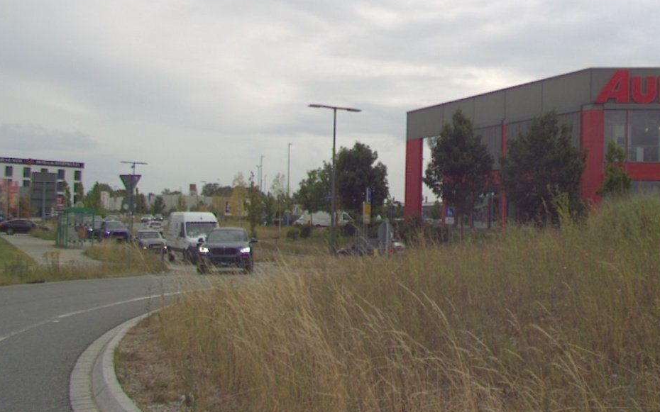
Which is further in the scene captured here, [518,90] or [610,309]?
[518,90]

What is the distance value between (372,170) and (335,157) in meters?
6.03

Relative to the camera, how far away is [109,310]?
1283cm

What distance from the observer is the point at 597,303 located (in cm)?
637

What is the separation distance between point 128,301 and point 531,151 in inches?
1161

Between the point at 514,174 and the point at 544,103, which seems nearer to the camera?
the point at 514,174

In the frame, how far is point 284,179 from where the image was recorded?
7532 cm

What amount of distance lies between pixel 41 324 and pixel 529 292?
24.8 feet

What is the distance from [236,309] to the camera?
10.4 metres

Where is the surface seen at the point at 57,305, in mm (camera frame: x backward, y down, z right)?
(-14049, 1828, -5142)

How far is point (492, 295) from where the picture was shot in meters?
8.11

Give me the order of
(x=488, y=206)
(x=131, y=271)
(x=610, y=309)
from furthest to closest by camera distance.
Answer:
(x=488, y=206)
(x=131, y=271)
(x=610, y=309)

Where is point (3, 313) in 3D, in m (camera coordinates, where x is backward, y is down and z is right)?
(-12.60, 1.76, -5.48)

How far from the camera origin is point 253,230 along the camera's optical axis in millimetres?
60826

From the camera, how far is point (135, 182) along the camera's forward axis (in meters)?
27.2

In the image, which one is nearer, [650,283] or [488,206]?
[650,283]

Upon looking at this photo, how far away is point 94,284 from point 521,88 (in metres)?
38.8

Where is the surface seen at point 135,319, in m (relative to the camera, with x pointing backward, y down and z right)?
(-11.54, 1.73, -3.02)

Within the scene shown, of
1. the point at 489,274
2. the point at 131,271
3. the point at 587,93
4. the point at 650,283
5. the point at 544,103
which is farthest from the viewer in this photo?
the point at 544,103

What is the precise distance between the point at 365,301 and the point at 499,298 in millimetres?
1728

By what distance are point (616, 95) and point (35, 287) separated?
123 ft

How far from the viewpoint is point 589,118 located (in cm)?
4502

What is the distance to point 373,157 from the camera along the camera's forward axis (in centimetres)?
5823
